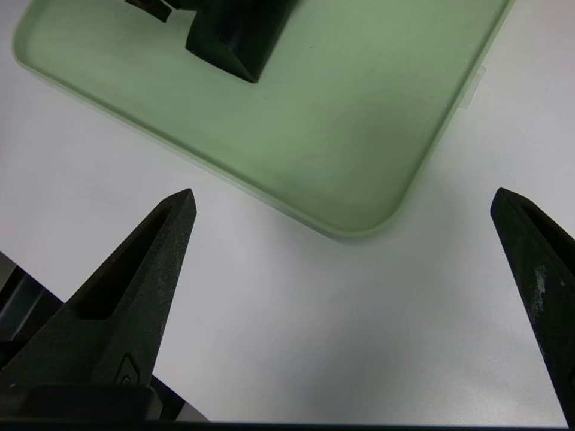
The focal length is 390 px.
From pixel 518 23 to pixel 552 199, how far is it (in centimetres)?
11.9

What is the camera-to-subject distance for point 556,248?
85 millimetres

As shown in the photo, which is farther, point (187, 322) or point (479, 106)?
point (187, 322)

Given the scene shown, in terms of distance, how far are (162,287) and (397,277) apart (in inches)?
6.58

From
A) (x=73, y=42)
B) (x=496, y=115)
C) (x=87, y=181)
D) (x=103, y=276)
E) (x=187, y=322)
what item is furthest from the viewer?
(x=73, y=42)

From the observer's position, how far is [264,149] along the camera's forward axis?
27.6 centimetres

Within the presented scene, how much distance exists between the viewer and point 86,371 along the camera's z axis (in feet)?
0.215

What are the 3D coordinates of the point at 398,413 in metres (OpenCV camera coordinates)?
(0.064, 0.113, 0.217)

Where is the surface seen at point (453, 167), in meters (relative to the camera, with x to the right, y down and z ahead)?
(0.103, -0.030, 0.236)

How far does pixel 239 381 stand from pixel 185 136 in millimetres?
179

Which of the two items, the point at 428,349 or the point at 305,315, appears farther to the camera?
the point at 305,315

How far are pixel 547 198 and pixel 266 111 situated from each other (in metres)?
0.190

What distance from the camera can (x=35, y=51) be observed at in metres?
0.366

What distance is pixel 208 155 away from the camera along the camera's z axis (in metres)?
0.290

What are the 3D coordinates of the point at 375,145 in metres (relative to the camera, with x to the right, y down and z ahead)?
(0.058, -0.046, 0.253)

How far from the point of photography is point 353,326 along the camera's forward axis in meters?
0.235

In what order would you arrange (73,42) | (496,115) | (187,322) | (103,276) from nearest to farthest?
(103,276) < (496,115) < (187,322) < (73,42)

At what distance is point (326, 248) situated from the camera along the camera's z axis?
0.819 feet

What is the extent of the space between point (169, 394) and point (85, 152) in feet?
0.664

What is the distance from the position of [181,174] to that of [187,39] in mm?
105

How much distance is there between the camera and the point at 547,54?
0.233 meters

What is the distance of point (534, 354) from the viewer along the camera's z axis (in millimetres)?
203

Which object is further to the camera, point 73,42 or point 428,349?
point 73,42
